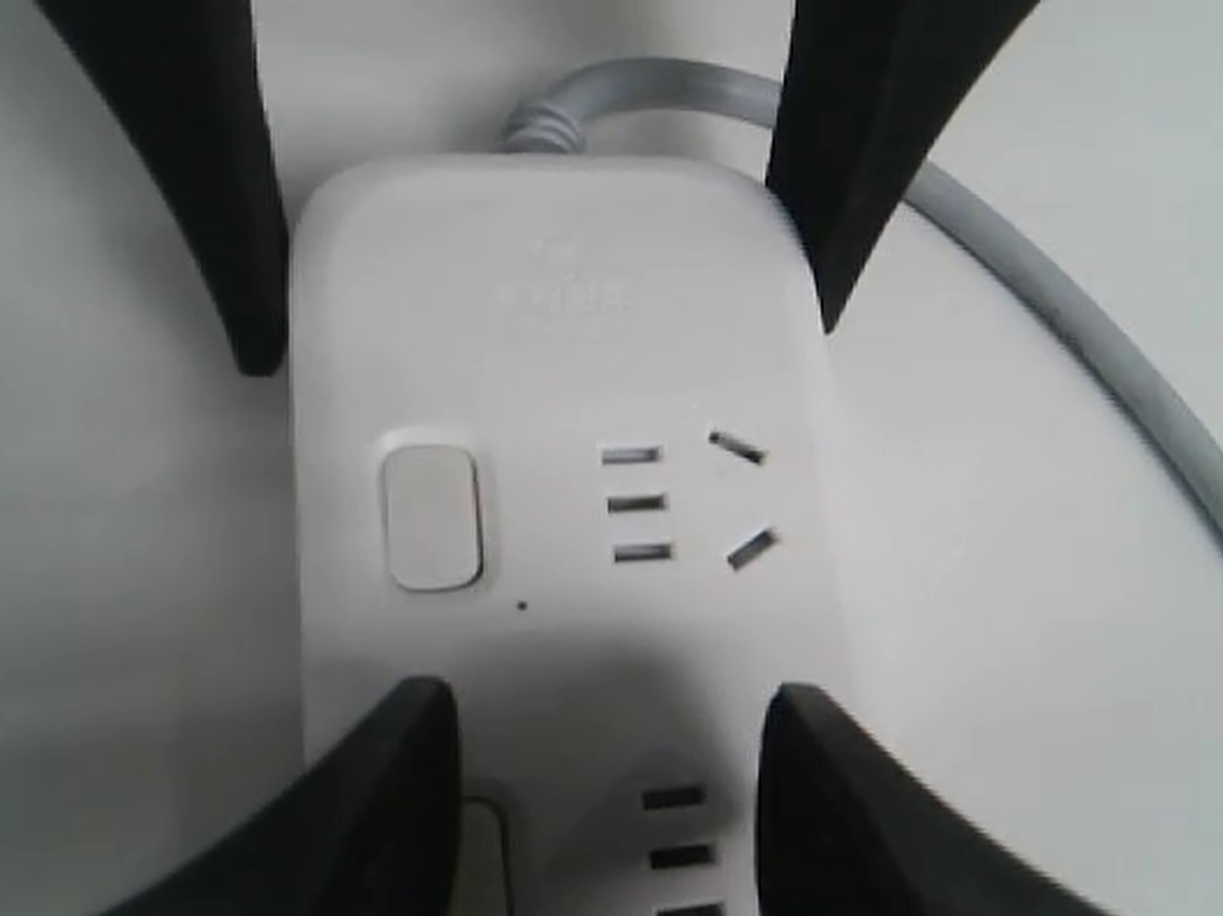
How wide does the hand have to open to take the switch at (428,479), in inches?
~0.4 inches.
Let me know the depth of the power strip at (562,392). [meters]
~0.142 meters.
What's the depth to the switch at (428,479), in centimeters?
~13.6 centimeters.
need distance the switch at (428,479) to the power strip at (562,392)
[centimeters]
~2.0 centimeters.
